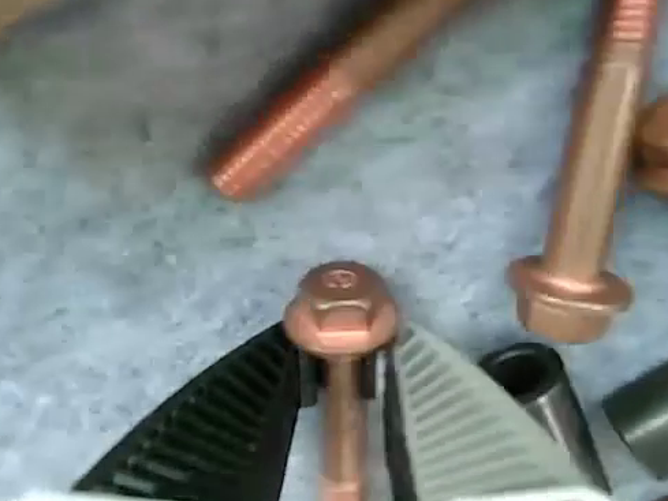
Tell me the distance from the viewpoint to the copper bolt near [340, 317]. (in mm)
The copper bolt near [340, 317] sits about 107 millimeters away.
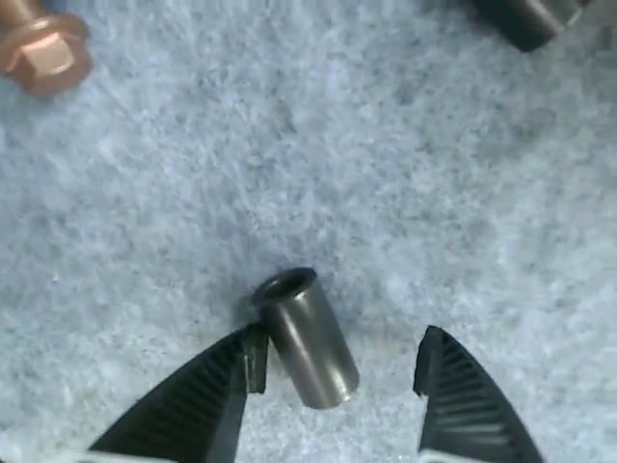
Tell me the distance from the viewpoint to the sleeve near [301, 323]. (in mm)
The sleeve near [301, 323] sits about 113 millimeters away.
